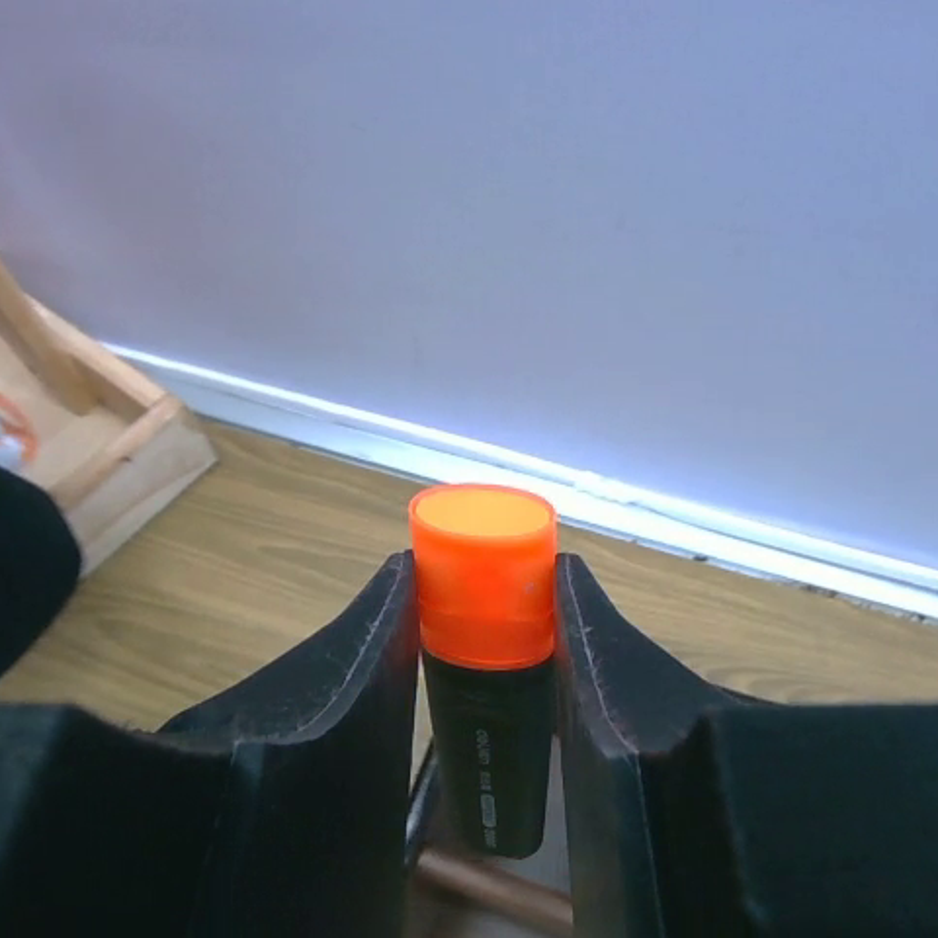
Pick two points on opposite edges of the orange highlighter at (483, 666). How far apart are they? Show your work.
Real size ≈ 7.7 cm
Edge pixels: (483, 485), (483, 851)
Size in the image = 851 - 485 = 366 px
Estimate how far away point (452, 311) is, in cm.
40.5
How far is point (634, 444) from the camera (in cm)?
43.6
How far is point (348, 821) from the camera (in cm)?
7.8
